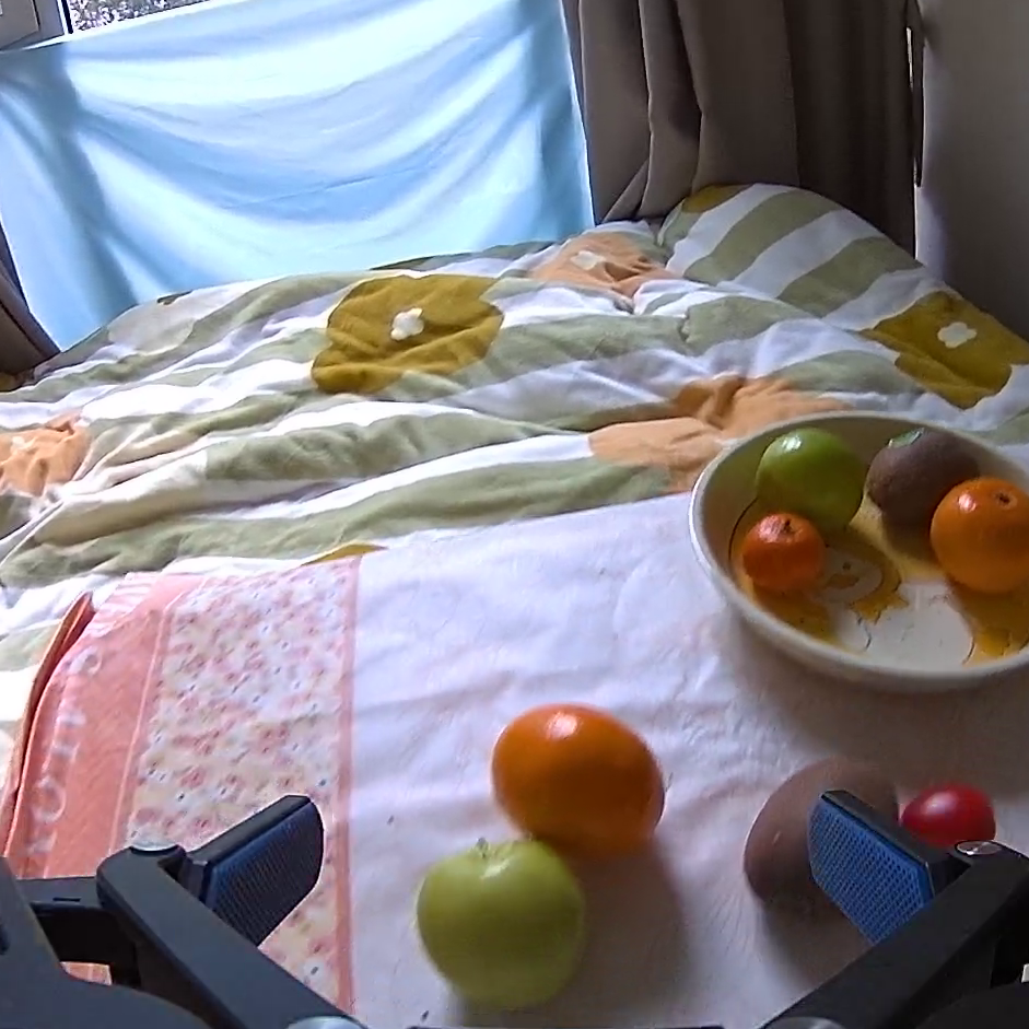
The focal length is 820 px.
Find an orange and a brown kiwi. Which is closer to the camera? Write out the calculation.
Orange: at (574, 775), depth ≈ 26.3 cm
Brown kiwi: at (920, 464), depth ≈ 38.0 cm
Compare the depths: 26.3 < 38.0
Answer: orange
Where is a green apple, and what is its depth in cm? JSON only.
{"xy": [501, 909], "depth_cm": 23.4}
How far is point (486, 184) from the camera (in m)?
1.40
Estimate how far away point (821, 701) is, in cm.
33.6
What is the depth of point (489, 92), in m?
1.29
